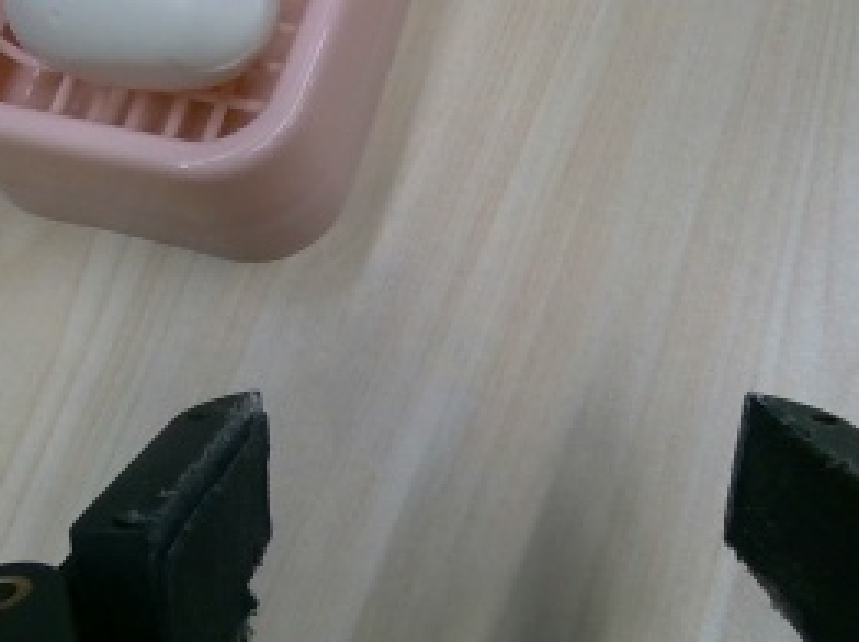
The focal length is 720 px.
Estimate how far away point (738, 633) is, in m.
0.136
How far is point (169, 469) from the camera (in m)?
0.077
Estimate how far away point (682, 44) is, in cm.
16.6
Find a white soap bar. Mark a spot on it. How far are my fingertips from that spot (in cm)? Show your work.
Where the fingertips would meet: at (498, 442), depth ≈ 11.4 cm
White soap bar: at (153, 44), depth ≈ 12.6 cm
Ahead = object depth - fingertip depth = 12.6 - 11.4 = 1.2 cm
Right of the fingertips ≈ -6.0 cm
Down from the fingertips ≈ -7.0 cm
Distance = √(ahead² + right² + down²) = √(1.2² + (-6.0)² + (-7.0)²) = 9.3 cm
